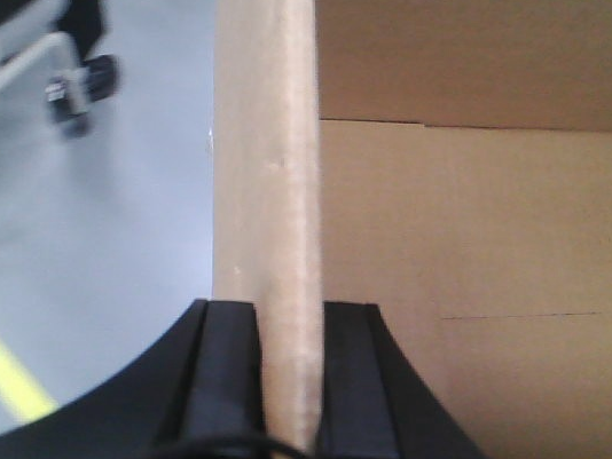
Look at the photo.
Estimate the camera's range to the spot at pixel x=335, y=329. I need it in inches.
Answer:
Approx. 4.0 inches.
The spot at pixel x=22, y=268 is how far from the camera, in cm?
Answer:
Approx. 116.1 centimetres.
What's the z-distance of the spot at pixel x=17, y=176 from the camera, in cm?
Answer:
Approx. 129.8 centimetres.
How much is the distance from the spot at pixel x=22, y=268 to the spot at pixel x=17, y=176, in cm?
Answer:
Approx. 26.0 centimetres.
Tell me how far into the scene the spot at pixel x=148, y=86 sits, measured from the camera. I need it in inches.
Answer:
Approx. 61.1 inches.
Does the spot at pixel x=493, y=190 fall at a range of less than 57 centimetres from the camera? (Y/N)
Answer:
Y.
